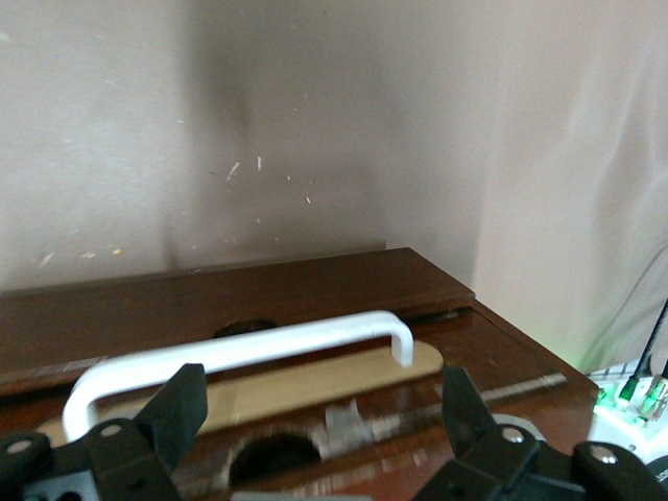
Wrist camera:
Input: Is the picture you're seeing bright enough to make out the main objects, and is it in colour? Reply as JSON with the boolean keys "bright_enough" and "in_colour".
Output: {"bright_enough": true, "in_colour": true}
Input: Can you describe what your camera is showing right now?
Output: Two black gripper fingers are in front of a white handle on a tan strip, over a dark brown wooden surface with holes in it, with a scuffed wall behind and a white device with green lights at the right.
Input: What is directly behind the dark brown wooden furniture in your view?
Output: A scuffed, pale wall
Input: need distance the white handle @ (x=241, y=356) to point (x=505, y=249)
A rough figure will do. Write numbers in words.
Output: thirty-three centimetres
